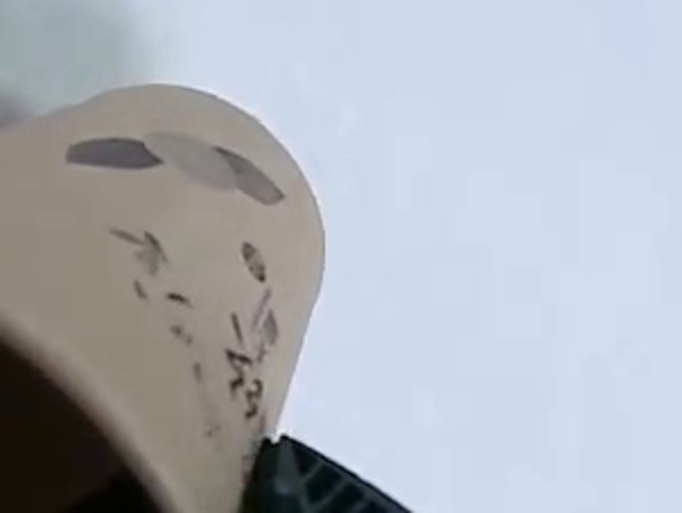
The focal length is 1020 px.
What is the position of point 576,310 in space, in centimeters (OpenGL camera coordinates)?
(6.1, -1.4, -27.1)

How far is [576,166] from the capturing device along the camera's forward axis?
25.8 centimetres

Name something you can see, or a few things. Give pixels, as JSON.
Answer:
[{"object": "held cup", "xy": [19, 292]}]

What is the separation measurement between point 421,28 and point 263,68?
0.133 feet

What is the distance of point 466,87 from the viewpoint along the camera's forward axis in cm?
22.9

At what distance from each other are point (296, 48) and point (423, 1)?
1.32 inches

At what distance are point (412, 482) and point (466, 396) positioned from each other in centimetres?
2.5

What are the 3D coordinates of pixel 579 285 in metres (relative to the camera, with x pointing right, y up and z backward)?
(0.061, -0.008, -0.269)

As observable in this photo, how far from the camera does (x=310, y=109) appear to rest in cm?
20.4

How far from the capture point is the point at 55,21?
168 millimetres

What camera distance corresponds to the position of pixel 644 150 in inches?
10.79

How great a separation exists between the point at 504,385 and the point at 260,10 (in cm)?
11.7

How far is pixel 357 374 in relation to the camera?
0.23 meters

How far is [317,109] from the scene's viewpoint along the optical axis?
0.20m

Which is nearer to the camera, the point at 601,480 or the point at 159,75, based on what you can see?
the point at 159,75

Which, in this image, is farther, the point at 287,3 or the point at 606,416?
the point at 606,416

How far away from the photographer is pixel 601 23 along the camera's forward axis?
0.829 ft
